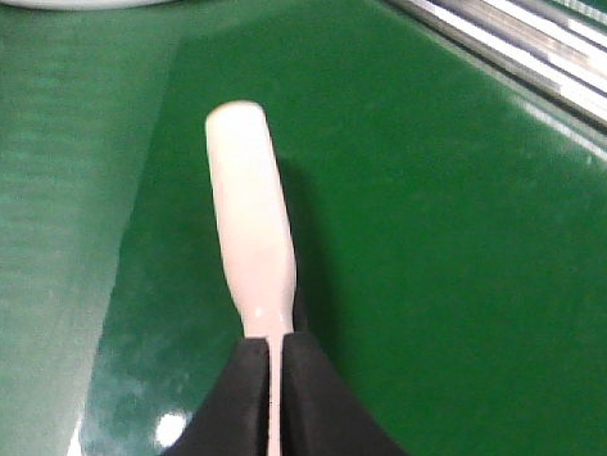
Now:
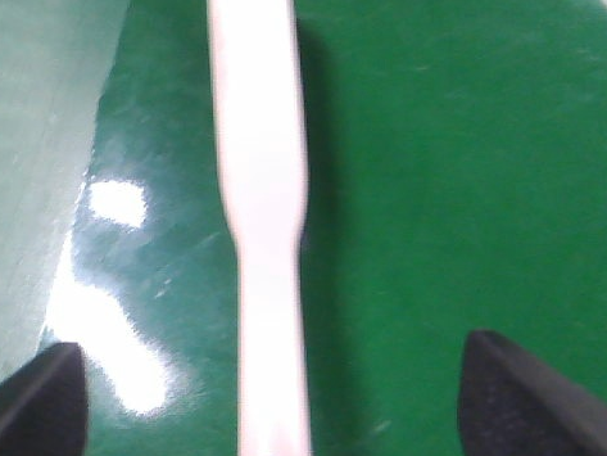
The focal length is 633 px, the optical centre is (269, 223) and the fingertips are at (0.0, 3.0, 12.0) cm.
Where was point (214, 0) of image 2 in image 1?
[210, 141]
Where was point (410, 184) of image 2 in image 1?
[391, 268]
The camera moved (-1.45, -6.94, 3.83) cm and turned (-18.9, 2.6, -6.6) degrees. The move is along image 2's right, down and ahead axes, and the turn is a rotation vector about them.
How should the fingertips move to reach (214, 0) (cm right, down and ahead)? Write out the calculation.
Same point in image 1: (210, 141)
Lens distortion: small
With the camera's turn undone = (210, 141) rotated by (18.9, -2.6, 6.6) degrees = (197, -99)
Parallax in y = -99 - 0 = -99 px
Pixels from centre = -99 - 223 = -322 px
Depth = (focal length · move down - pixels from centre · move ahead) / parallax = (633 · (-6.94) - (-322) · 3.83) / (-99) = (-4393.02 - (-1233.26)) / (-99) = -3159.76 / (-99) = 31.9 cm
Right of the camera = (x - centre x) · depth / focal length = (214 - 269) · 31.9 / 633 = -2.8 cm
Down from the camera = (y - centre y) · depth / focal length = (0 - 223) · 31.9 / 633 = -11.2 cm
From the fingertips = (right, down, depth) - fingertips = (-2.8, -11.2, 31.9) - (0.0, 3.0, 12.0) = (-2.8, -14.2, 19.9) cm
If I closed now, would that point be between the fingertips? no
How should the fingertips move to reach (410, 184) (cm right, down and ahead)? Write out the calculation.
Same point in image 1: (391, 268)
Lens distortion: small
With the camera's turn undone = (391, 268) rotated by (18.9, -2.6, 6.6) degrees = (370, 69)
Parallax in y = 69 - 184 = -115 px
Pixels from centre = 69 - 223 = -154 px
Depth = (focal length · move down - pixels from centre · move ahead) / parallax = (633 · (-6.94) - (-154) · 3.83) / (-115) = (-4393.02 - (-589.82)) / (-115) = -3803.2 / (-115) = 33.1 cm
Right of the camera = (x - centre x) · depth / focal length = (410 - 269) · 33.1 / 633 = 7.4 cm
Down from the camera = (y - centre y) · depth / focal length = (184 - 223) · 33.1 / 633 = -2.0 cm
From the fingertips = (right, down, depth) - fingertips = (7.4, -2.0, 33.1) - (0.0, 3.0, 12.0) = (7.4, -5.0, 21.1) cm
If I closed now, would that point be between the fingertips? no
